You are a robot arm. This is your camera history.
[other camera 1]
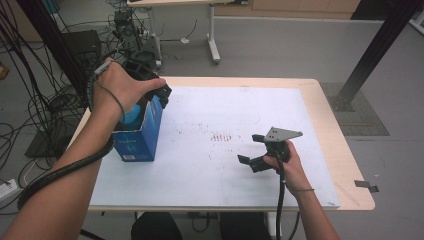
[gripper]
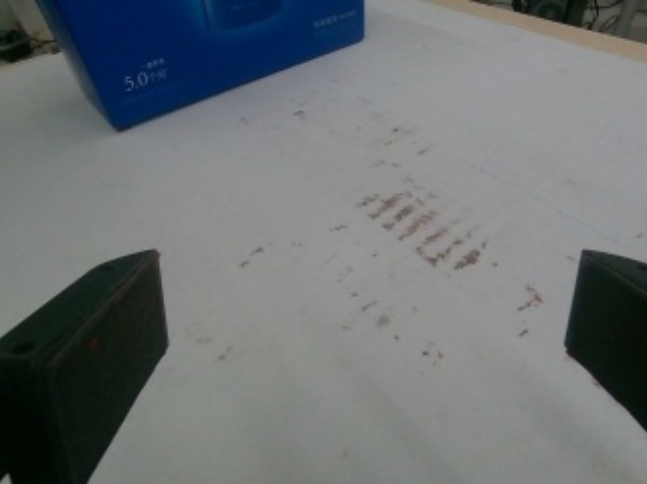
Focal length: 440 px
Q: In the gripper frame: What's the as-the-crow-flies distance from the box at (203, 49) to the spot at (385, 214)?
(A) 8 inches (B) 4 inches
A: A
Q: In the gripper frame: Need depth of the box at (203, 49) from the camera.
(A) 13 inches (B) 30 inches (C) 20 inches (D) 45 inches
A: A
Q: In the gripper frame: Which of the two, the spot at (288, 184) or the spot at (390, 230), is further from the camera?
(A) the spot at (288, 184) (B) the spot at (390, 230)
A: A
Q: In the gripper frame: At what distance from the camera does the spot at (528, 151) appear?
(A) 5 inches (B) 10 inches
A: B
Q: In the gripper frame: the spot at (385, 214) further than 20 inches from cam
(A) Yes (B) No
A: B
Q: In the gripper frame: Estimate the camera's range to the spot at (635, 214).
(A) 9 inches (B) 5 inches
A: A
